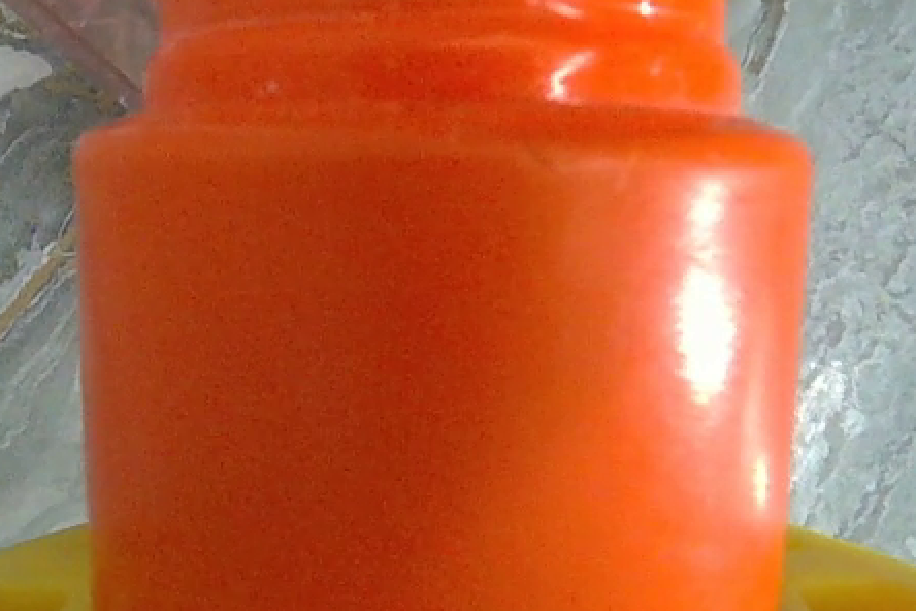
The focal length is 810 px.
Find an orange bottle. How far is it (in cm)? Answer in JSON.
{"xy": [444, 230], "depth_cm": 4.8}
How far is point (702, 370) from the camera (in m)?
0.053
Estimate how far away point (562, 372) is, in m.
0.050
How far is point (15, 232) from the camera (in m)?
0.131
